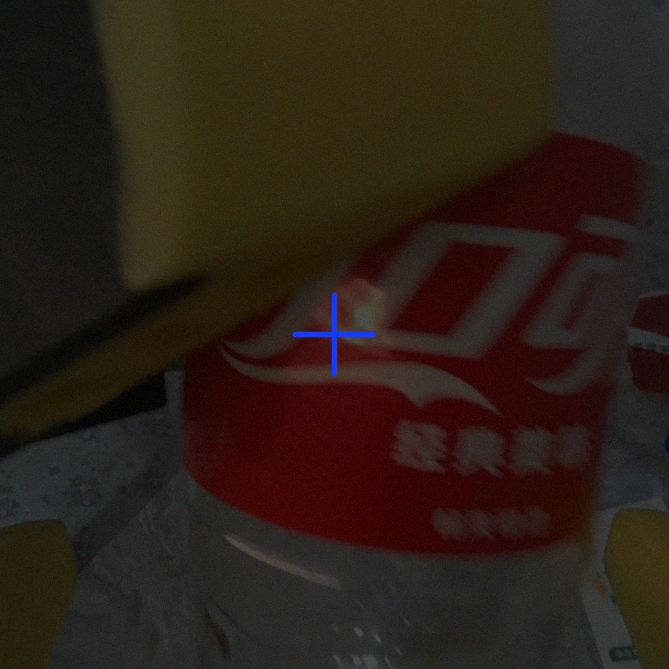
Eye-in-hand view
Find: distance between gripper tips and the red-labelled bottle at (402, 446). 0.048 metres
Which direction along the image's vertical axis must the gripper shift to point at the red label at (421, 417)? up
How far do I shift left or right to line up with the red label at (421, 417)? 0.007 metres to the right
